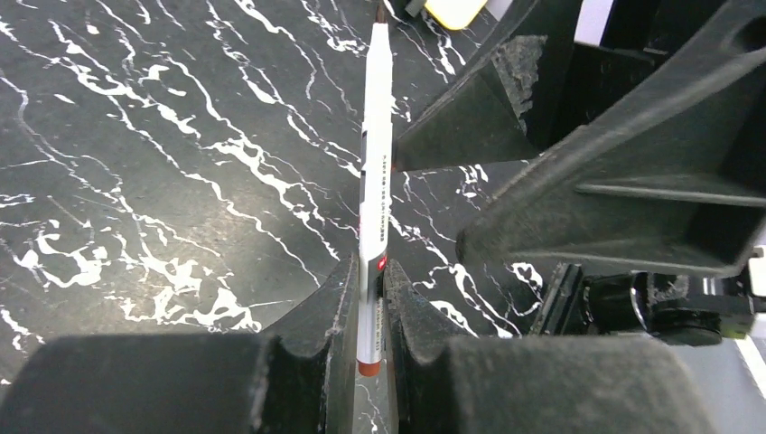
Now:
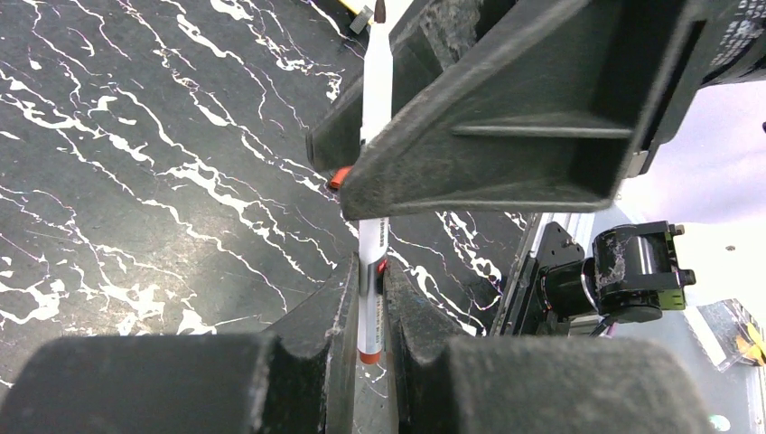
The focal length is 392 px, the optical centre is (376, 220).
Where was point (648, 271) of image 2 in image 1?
[711, 293]
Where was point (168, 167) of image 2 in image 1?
[213, 142]
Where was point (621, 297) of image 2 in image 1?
[678, 316]
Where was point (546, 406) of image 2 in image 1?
on the gripper
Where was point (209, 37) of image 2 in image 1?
[262, 11]
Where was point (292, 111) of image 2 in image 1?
[340, 93]
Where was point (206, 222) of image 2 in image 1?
[247, 201]
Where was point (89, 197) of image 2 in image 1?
[136, 166]
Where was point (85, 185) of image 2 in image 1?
[132, 154]
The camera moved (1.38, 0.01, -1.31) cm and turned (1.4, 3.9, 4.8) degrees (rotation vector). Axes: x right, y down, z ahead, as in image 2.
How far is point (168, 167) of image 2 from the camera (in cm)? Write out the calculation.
Same point in image 1: (213, 142)
Lens distortion: small
With the camera's turn undone = (213, 142) rotated by (-1.4, -3.9, -4.8) degrees = (176, 165)
Disparity in x = 176 − 168 = 8 px, too small to triangulate
Depth ≈ 30.0 cm
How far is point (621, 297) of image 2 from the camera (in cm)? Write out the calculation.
Same point in image 1: (678, 316)
Lens distortion: small
With the camera's turn undone = (678, 316) rotated by (-1.4, -3.9, -4.8) degrees = (646, 298)
Disparity in x = 646 − 621 = 25 px
Pixels from centre = 646 − 376 = 270 px
Depth = (focal length × move right − pixels from centre × move ahead) / disparity = (392 × 1.38 − 270 × (-1.31)) / 25 = (540.96 − (-353.7)) / 25 = 894.66 / 25 = 35.8 cm
